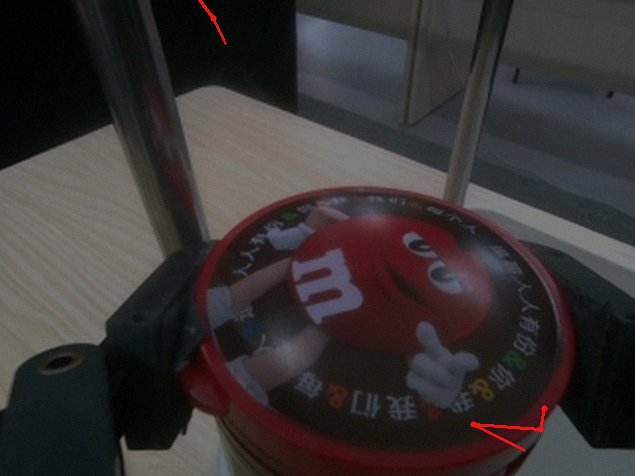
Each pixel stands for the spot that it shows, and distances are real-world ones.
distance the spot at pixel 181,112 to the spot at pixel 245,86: 35.4in
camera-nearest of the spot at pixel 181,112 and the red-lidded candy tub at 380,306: the red-lidded candy tub at 380,306
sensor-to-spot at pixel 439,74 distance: 68.9in
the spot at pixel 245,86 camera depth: 53.4in
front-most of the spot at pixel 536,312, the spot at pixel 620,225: the spot at pixel 536,312
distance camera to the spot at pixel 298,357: 2.6in
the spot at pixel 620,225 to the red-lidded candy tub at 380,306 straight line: 62.8in
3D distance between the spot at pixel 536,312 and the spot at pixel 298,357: 1.7in
